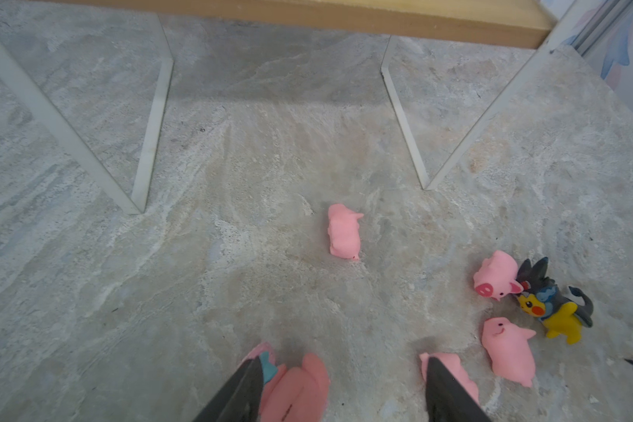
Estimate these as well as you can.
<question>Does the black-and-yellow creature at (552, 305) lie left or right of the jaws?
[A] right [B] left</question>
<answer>[A]</answer>
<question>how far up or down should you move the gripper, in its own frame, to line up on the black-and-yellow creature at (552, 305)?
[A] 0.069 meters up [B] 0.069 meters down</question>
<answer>[B]</answer>
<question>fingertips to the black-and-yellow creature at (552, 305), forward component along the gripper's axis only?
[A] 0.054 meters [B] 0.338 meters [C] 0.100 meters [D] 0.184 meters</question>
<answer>[C]</answer>
